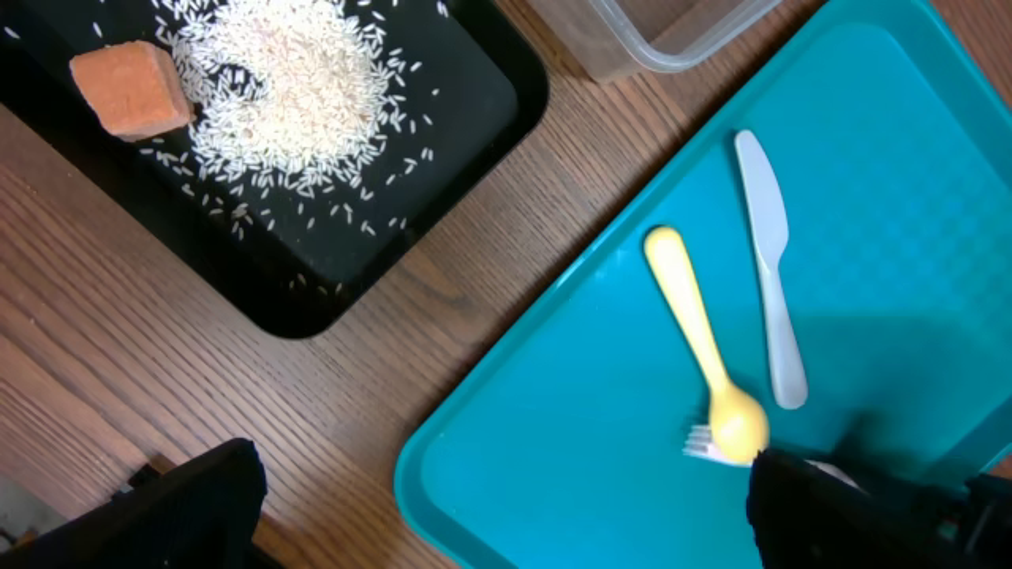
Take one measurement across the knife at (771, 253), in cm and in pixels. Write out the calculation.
True size ≈ 17.1 cm
Endpoints: (753, 133), (796, 408)
Size in the image = sqrt((796 - 753)^2 + (408 - 133)^2) = 278 px
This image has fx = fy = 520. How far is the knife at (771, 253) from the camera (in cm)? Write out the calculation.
Depth = focal length * true size / size in the image = 520 * 17.1 / 278 = 32.0 cm
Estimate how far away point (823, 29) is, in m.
0.277
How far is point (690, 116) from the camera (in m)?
0.288
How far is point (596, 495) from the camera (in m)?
0.328
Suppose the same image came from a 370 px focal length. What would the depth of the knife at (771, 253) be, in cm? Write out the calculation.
Depth = focal length * true size / size in the image = 370 * 17.1 / 278 = 22.8 cm
